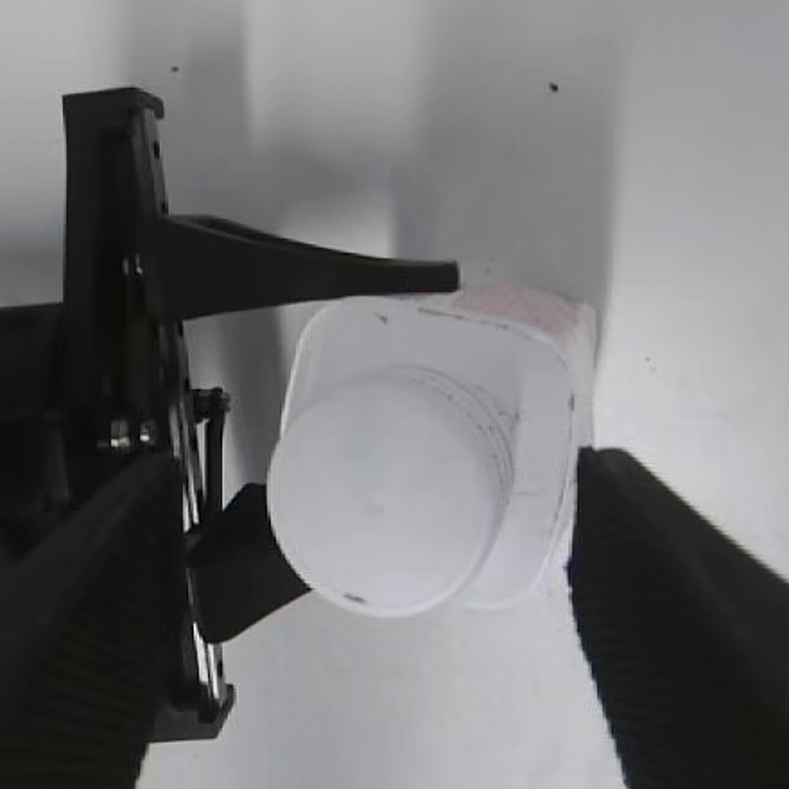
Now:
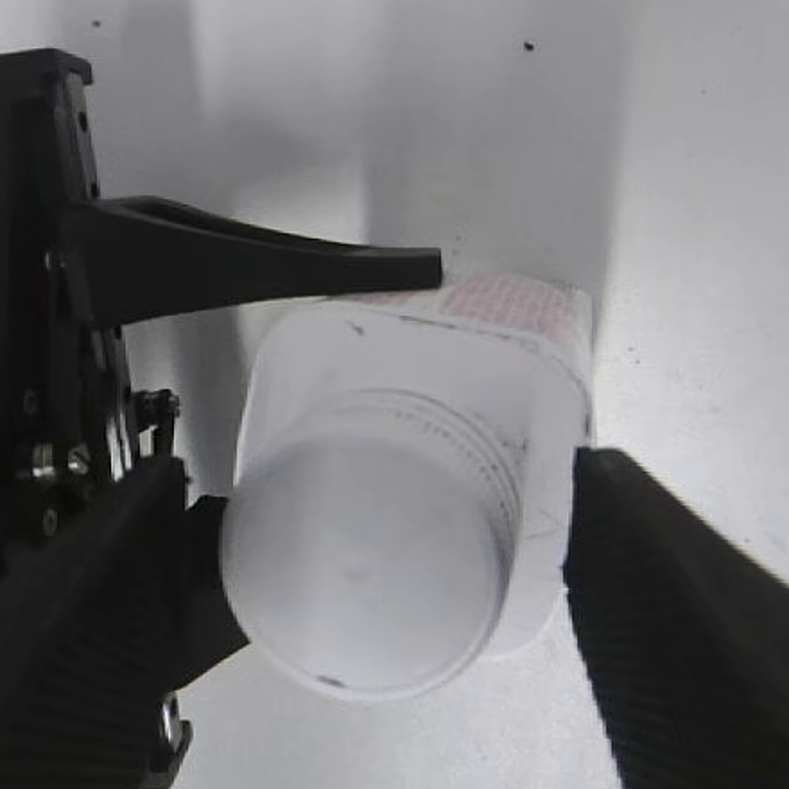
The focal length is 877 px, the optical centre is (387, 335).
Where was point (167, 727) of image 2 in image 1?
[214, 686]
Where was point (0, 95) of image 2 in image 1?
[89, 126]
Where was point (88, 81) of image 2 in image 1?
[160, 116]
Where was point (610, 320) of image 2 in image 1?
[613, 330]
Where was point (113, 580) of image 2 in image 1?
on the gripper
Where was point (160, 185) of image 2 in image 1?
[214, 208]
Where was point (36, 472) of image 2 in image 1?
[114, 442]
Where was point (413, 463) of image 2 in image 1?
[422, 418]
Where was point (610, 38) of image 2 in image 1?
[612, 81]
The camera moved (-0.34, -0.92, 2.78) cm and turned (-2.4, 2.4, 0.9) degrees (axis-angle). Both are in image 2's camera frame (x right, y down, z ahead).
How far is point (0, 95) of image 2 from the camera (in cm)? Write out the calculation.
Match in image 1: (89, 126)
Lens distortion: small
Without the rotation = (89, 126) rotated by (2.4, -2.4, -0.9) degrees = (40, 88)
Parallax in x = 40 − 0 = 40 px
Pixels from centre = 40 − 387 = -347 px
Depth = (focal length × move right − pixels from centre × move ahead) / parallax = (877 × (-0.34) − (-347) × 2.78) / 40 = (-298.18 − (-964.66)) / 40 = 666.48 / 40 = 16.7 cm
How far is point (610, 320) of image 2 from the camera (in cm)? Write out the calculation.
Match in image 1: (613, 330)
Lens distortion: small
Without the rotation = (613, 330) rotated by (2.4, -2.4, -0.9) degrees = (574, 290)
Parallax in x = 574 − 610 = -36 px
Pixels from centre = 574 − 387 = 187 px
Depth = (focal length × move right − pixels from centre × move ahead) / parallax = (877 × (-0.34) − 187 × 2.78) / (-36) = (-298.18 − 519.86) / (-36) = -818.04 / (-36) = 22.7 cm
